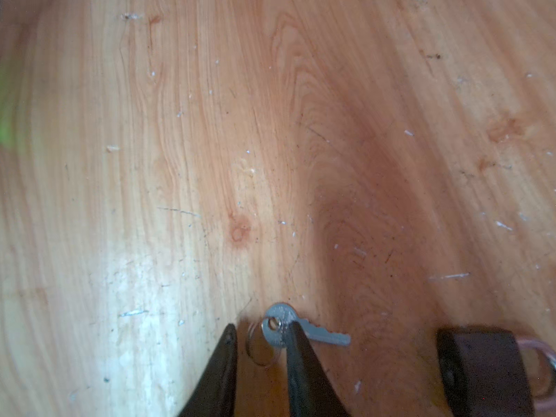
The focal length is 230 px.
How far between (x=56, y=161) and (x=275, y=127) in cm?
11.3

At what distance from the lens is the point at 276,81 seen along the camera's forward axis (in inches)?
5.39

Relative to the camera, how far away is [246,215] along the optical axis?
11.6cm

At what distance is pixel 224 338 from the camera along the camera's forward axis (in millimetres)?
82

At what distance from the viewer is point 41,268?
9.8cm

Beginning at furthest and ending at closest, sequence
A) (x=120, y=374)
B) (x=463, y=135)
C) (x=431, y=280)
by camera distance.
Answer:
(x=463, y=135), (x=431, y=280), (x=120, y=374)

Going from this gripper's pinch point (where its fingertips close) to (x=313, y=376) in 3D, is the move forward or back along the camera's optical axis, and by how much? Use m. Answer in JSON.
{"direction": "back", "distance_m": 0.027}

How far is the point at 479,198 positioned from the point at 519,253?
0.031 metres

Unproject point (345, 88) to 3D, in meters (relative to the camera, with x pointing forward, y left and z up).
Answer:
(0.142, -0.040, 0.068)

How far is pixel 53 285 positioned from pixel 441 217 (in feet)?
0.623

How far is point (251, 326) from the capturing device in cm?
10.5

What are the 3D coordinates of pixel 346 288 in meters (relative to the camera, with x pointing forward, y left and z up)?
(0.114, -0.032, -0.035)

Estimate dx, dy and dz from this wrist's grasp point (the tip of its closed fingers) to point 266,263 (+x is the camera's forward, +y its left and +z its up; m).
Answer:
(0.017, -0.002, 0.023)

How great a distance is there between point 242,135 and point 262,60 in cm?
4.9

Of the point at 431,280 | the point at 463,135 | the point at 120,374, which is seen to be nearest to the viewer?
the point at 120,374

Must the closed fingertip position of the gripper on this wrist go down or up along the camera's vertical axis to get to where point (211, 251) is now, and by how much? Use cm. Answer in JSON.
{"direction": "up", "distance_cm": 2.9}

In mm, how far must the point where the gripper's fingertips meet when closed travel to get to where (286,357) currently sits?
19

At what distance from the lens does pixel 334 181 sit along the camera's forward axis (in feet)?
0.416

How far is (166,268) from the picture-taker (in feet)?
0.346

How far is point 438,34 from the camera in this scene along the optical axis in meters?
0.162

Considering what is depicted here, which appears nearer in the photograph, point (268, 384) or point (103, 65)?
point (268, 384)

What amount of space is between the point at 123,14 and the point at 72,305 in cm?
15.6

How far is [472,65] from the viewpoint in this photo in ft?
0.521

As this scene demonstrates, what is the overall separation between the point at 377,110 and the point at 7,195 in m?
0.198

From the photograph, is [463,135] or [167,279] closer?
[167,279]

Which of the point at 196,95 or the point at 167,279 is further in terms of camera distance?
the point at 196,95

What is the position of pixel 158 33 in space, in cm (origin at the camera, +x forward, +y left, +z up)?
(13.5, 7.3, 10.0)
